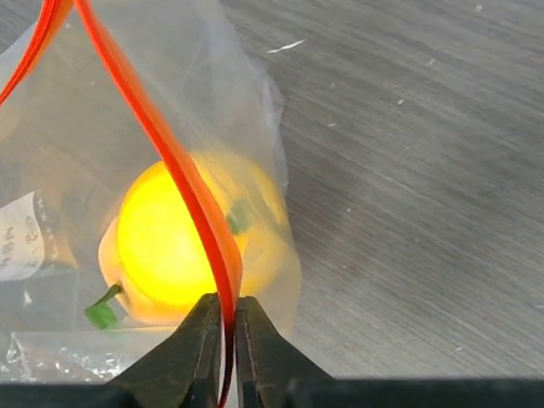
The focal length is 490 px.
Operator: I need the actual distance from the spot at [40, 116] to the spot at [368, 300], not the on-screen one.
Robot: 29.6 cm
Operator: depth check: the spot at [191, 292] vs the spot at [106, 207], which is farther
Robot: the spot at [106, 207]
Operator: If you measured from the camera, how much farther would the spot at [40, 116] be than the spot at [320, 9]?
Robot: 7.3 cm
Operator: how far is the spot at [530, 227] from the spot at [374, 86] in real life
Robot: 11.9 cm
Operator: Camera-to-spot at [368, 300] range?
Robot: 30.1 cm
Operator: I'd like the distance from the camera to the spot at [374, 86].
Robot: 30.7 cm
